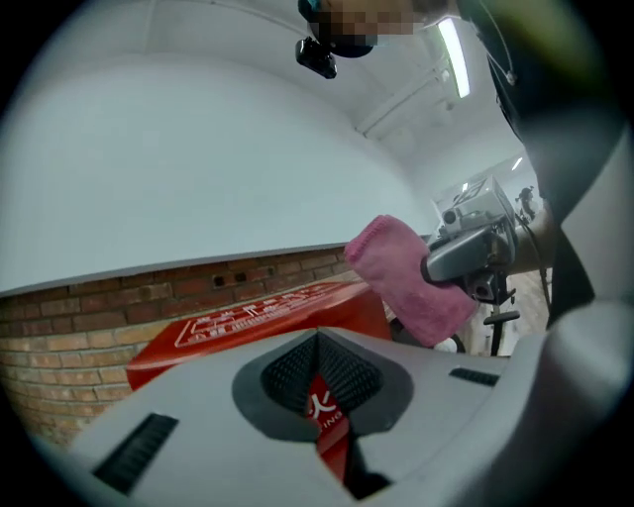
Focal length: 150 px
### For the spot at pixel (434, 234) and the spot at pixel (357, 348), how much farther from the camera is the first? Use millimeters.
Along the optical axis, the spot at pixel (434, 234) lies beyond the spot at pixel (357, 348) by 2176 millimetres.

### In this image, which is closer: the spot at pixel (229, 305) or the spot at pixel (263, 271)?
Between the spot at pixel (229, 305) and the spot at pixel (263, 271), the one that comes first in depth is the spot at pixel (229, 305).

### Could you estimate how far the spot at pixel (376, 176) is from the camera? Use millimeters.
Looking through the camera, the spot at pixel (376, 176) is about 1213 millimetres away.

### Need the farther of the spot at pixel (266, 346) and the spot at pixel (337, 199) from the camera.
Of the spot at pixel (266, 346) and the spot at pixel (337, 199), the one farther from the camera is the spot at pixel (337, 199).

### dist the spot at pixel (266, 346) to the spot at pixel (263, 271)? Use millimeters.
A string stretched from the spot at pixel (266, 346) to the spot at pixel (263, 271) would measure 512 millimetres.

